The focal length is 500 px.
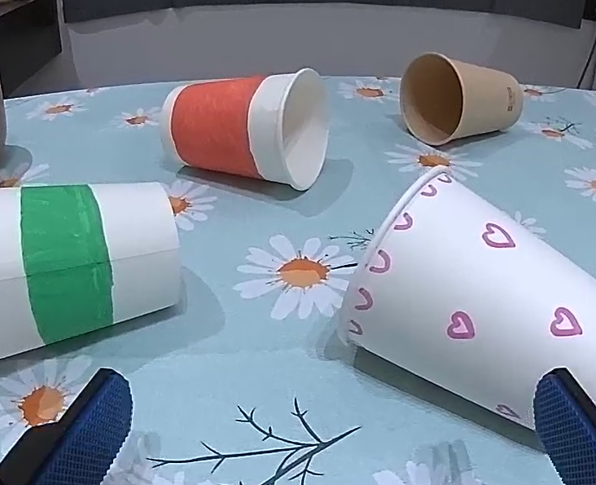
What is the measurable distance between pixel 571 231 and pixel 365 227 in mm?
128

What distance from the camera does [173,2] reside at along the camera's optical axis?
90.0 cm

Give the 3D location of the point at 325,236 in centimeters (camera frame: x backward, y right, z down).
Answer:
(-26.3, 1.4, -0.3)

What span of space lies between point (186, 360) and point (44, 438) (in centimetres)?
11.0

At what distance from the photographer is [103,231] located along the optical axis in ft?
0.568

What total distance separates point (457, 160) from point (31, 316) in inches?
11.48

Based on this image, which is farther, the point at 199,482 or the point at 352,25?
the point at 352,25

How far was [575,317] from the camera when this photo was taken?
133mm

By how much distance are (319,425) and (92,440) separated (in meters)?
0.093

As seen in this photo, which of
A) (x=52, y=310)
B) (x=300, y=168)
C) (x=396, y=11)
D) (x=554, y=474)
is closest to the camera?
(x=554, y=474)

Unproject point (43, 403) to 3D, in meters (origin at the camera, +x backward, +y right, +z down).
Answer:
(-0.168, -0.098, 0.062)

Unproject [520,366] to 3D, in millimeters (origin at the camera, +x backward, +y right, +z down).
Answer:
(-137, 67, 38)

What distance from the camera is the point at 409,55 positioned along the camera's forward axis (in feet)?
3.302

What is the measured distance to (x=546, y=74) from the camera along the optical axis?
105.1 centimetres

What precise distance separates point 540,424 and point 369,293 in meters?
0.068

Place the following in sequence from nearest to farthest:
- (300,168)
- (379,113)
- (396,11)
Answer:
(300,168), (379,113), (396,11)

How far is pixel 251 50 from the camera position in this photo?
97.4cm

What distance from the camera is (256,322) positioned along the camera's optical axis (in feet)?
0.690

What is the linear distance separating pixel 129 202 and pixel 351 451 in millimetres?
121

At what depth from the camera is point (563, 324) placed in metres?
0.133

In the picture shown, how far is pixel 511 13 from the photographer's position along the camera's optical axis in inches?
37.86

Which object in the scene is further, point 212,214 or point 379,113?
point 379,113

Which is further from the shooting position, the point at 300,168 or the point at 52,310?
the point at 300,168
